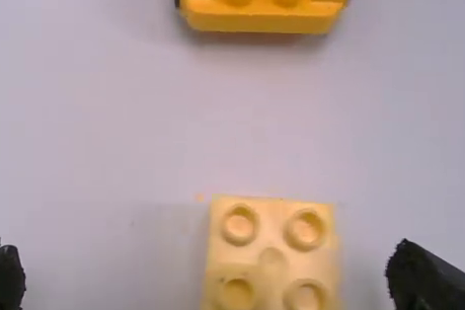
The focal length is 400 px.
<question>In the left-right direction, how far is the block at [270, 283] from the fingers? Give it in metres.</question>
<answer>Right 0.017 m</answer>
